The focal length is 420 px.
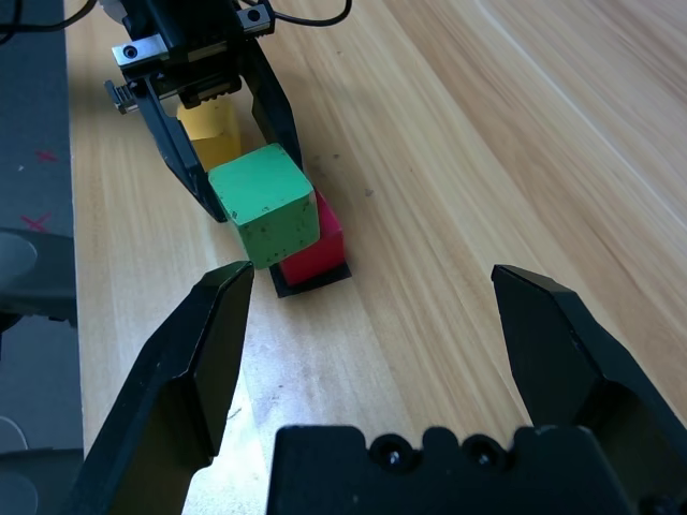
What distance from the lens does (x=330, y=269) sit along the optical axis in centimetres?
27.9

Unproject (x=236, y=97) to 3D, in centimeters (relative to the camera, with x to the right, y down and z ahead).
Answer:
(-8.7, -13.9, 36.5)

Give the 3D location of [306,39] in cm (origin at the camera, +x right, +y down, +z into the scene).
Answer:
(-2.9, -20.8, 40.0)

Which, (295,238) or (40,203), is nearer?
(295,238)

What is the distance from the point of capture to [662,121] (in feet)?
1.068

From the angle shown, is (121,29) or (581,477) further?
(121,29)

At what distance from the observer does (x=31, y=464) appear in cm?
34.3

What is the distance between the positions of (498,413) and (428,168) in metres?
0.177

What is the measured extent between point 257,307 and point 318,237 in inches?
2.62

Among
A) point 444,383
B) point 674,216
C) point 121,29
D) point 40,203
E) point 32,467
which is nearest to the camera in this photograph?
point 444,383

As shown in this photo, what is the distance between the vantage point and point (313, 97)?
36.1 cm

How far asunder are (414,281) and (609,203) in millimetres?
150

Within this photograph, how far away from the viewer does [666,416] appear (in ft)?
0.230

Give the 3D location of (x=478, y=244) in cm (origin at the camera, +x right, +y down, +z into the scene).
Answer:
(9.4, -0.9, 28.1)

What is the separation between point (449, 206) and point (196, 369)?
0.248 m

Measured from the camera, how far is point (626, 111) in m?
0.333

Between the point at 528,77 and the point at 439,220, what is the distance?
0.568ft

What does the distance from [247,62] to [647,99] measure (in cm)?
32.1

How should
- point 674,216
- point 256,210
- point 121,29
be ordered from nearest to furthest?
point 256,210 → point 674,216 → point 121,29

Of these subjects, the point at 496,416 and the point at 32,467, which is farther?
the point at 32,467

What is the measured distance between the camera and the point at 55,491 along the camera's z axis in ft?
1.061

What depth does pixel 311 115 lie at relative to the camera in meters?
0.351

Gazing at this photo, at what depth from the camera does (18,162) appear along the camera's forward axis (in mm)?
1353
